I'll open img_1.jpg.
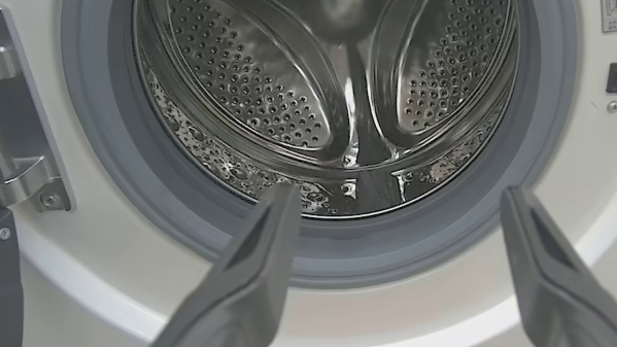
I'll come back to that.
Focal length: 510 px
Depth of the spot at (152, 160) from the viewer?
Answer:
36.5 cm
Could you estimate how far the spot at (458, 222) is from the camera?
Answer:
36.5 cm
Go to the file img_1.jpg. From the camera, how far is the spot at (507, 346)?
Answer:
40.7 cm
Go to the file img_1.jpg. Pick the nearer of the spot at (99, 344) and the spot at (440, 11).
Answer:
the spot at (99, 344)
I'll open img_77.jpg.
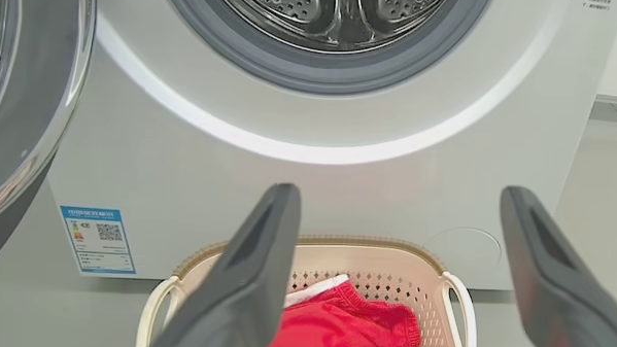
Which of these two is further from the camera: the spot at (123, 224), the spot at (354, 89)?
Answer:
the spot at (123, 224)
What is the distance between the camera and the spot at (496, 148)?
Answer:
54.2 cm
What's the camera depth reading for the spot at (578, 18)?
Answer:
43.1 cm
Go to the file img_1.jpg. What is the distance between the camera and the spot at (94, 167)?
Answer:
36.1 cm
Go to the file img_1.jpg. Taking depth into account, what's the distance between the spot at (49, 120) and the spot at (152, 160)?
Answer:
6.4 cm
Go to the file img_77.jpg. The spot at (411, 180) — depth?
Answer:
58.5 cm
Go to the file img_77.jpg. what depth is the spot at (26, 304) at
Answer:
67.5 cm
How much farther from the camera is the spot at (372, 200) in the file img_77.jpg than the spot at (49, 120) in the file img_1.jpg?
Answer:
26.5 cm
